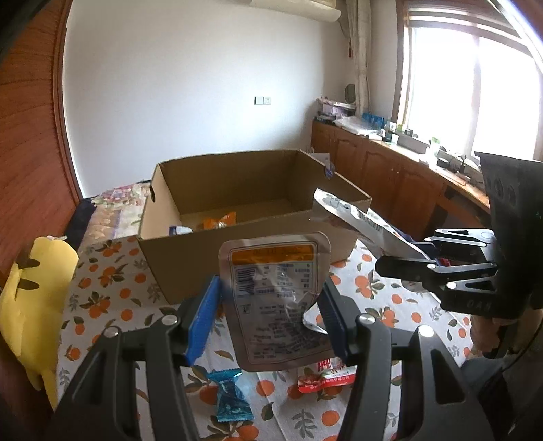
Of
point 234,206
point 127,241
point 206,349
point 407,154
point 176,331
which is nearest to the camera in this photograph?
point 176,331

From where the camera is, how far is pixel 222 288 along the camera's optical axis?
0.359 feet

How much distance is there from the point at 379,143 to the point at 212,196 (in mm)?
1467

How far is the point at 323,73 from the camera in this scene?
1814 millimetres

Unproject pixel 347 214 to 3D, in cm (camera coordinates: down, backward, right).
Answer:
(-0.5, -14.7, 5.6)

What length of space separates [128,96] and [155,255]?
75.66 inches

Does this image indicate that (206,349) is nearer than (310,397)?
No

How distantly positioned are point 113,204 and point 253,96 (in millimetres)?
1553

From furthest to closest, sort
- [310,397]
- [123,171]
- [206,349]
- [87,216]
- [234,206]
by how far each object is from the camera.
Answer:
[123,171], [87,216], [234,206], [206,349], [310,397]

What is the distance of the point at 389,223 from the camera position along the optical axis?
1481mm

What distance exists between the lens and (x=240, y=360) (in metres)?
0.10

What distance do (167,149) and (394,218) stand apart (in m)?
2.05

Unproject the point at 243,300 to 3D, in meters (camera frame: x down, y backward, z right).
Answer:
(0.043, -0.107, -0.015)

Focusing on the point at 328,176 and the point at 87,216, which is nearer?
the point at 328,176

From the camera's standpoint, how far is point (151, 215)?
0.780 feet

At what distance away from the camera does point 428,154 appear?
1.07m

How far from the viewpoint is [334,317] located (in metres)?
0.08

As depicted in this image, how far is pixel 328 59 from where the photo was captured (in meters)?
1.73

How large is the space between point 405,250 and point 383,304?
171 mm

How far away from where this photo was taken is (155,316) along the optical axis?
0.23 metres

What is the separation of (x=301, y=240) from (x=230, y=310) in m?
0.06

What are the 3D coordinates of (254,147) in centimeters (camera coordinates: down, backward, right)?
(-74.4, -206.0, -17.7)

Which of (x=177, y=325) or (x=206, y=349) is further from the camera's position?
(x=206, y=349)
